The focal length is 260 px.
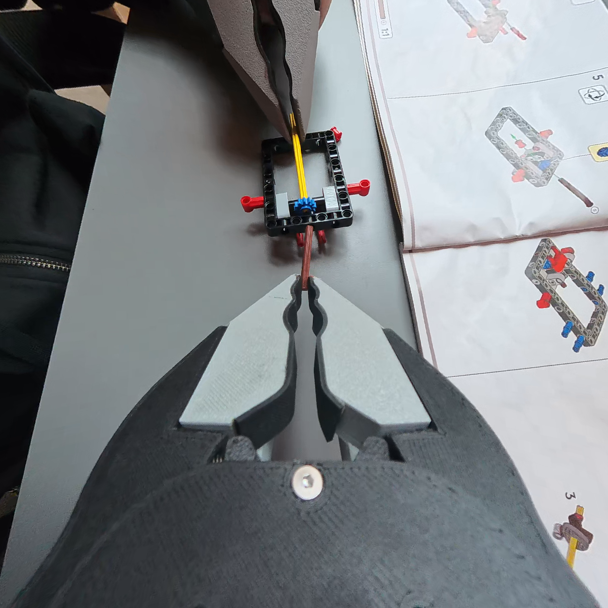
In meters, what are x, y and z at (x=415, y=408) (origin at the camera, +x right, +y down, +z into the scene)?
(0.029, 0.027, 0.068)

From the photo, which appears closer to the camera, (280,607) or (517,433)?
(280,607)

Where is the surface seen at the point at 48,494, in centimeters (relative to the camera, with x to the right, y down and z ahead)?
(-16.1, 12.1, 16.6)

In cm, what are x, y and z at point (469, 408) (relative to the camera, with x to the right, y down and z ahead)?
(4.3, 2.7, 6.8)

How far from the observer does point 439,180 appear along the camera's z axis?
0.182m

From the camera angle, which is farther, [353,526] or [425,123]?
[425,123]

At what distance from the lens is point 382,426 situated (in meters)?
0.064

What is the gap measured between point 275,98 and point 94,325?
199 millimetres

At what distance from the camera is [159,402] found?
0.069 m

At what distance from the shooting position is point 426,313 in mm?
170

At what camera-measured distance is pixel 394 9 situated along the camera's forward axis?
0.224 m

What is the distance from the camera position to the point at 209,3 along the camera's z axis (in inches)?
5.87

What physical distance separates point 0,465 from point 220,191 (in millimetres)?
315

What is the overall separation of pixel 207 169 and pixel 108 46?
215 millimetres

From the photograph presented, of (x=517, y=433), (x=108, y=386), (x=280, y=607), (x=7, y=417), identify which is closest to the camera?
(x=280, y=607)

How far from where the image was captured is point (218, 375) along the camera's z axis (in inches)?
3.03

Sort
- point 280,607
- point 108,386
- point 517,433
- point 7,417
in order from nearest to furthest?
1. point 280,607
2. point 517,433
3. point 108,386
4. point 7,417

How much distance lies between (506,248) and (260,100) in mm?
193

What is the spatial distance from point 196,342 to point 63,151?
0.194m

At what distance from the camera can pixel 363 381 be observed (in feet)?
0.247

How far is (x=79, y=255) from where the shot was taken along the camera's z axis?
198 millimetres

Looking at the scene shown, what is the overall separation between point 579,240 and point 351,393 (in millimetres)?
210
